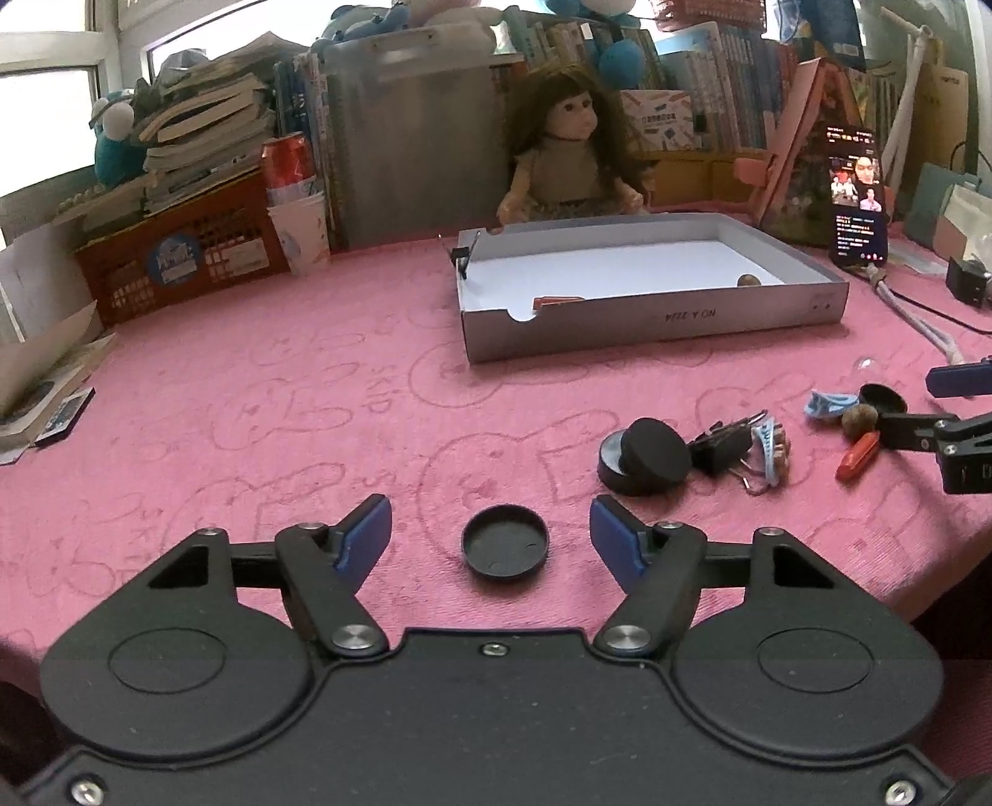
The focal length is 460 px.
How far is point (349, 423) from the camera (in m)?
0.26
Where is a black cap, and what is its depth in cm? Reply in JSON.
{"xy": [504, 542], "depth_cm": 17.3}
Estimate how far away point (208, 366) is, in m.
0.35
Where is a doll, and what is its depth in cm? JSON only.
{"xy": [575, 162], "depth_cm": 51.9}
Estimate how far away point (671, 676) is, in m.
0.05
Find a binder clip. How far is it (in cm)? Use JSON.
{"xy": [721, 442], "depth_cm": 18.6}
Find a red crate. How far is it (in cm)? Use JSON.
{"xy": [180, 261], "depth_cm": 55.3}
